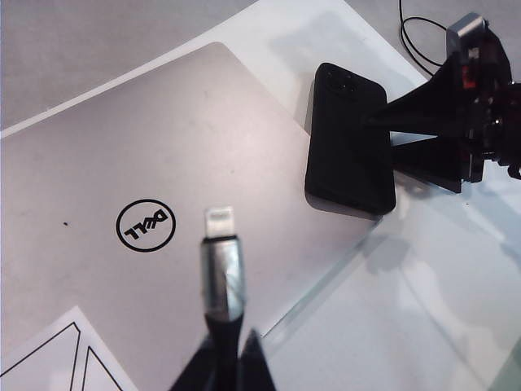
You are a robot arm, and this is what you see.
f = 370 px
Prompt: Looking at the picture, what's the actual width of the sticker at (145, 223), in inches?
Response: 1.6

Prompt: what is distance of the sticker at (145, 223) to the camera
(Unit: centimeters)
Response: 26.6

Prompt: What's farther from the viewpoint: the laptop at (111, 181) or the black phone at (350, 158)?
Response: black phone

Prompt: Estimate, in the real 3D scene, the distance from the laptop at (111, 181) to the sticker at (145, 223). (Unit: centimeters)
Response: 4.2

